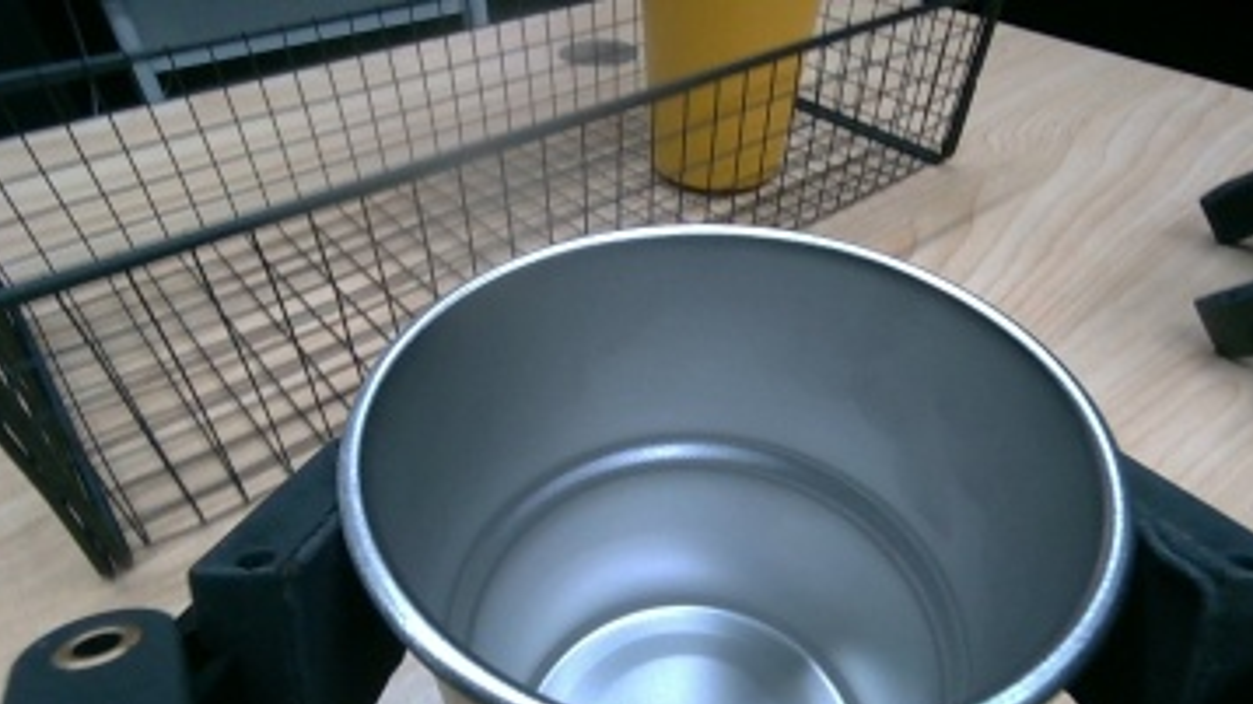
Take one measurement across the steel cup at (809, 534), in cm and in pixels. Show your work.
Physical size: about 6.8 cm
Endpoints: (348, 534), (1128, 534)
Apparent size = 1128 - 348 = 780 px
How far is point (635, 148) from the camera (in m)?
0.367
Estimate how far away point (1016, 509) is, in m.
0.084
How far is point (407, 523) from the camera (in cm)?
8.4
